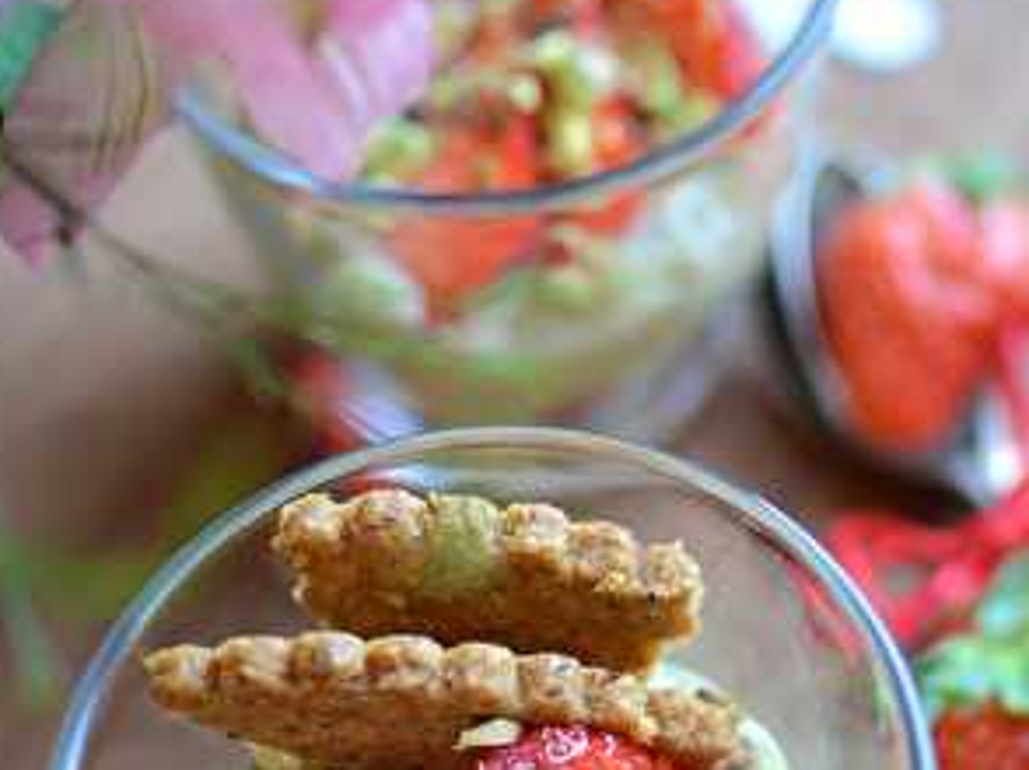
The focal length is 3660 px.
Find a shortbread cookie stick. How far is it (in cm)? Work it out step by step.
Pixel: (421, 705)
Edges: (148, 677), (736, 719)
Size in pixels = sqrt((736 - 148)^2 + (719 - 677)^2) = 589 px
Actual size ≈ 5.5 cm
Distance = focal length * actual size / size in pixels = 3660 * 5.5 / 589 = 34.2 cm
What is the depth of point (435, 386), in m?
0.430
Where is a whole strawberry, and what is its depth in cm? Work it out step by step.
Pixel: (908, 313)
Edges: (908, 187), (911, 446)
Size in pixels = sqrt((911 - 908)^2 + (446 - 187)^2) = 259 px
Actual size ≈ 3.0 cm
Distance = focal length * actual size / size in pixels = 3660 * 3.0 / 259 = 42.4 cm
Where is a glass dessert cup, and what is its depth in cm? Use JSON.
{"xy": [740, 652], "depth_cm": 37.4}
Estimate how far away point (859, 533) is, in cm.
41.8
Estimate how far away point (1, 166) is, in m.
0.328
